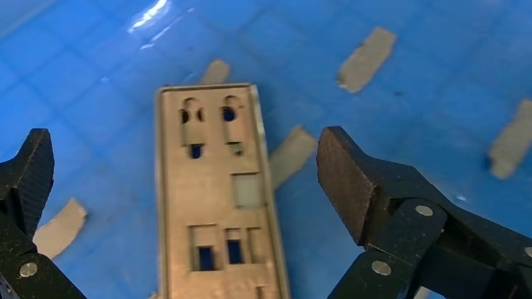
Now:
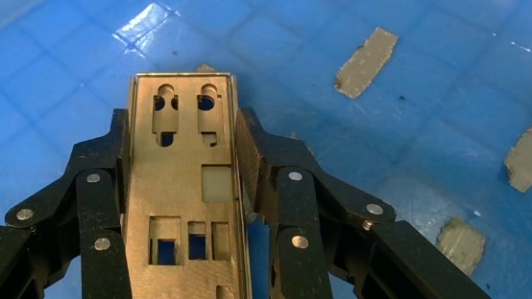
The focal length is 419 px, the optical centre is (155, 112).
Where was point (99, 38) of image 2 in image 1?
[117, 34]
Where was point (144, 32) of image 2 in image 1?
[160, 28]
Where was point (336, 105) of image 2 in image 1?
[338, 100]
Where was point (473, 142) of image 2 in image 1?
[461, 134]
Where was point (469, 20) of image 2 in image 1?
[461, 21]
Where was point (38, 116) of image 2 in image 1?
[63, 107]
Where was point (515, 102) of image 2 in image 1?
[500, 98]
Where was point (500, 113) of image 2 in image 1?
[486, 108]
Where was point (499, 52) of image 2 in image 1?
[488, 51]
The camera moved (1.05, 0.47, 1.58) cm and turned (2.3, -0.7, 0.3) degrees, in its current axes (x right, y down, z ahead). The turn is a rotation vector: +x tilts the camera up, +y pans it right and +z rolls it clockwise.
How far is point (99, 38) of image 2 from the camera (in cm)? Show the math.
In image 1: (117, 34)
Lens distortion: small
With the camera's turn undone = (117, 34) rotated by (-2.3, 0.7, -0.3) degrees = (122, 52)
Disparity in x = 122 - 99 = 23 px
Pixels from centre = 122 - 155 = -33 px
Depth = (focal length · move right - pixels from centre · move ahead) / disparity = (419 · 1.05 - (-33) · 1.58) / 23 = (439.95 - (-52.14)) / 23 = 492.09 / 23 = 21.4 cm
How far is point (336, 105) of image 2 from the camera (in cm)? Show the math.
In image 1: (338, 100)
Lens distortion: small
With the camera's turn undone = (338, 100) rotated by (-2.3, 0.7, -0.3) degrees = (344, 116)
Disparity in y = 116 - 105 = 11 px
Pixels from centre = 116 - 112 = 4 px
Depth = (focal length · move down - pixels from centre · move ahead) / disparity = (419 · 0.47 - 4 · 1.58) / 11 = (196.93 - 6.32) / 11 = 190.61 / 11 = 17.3 cm
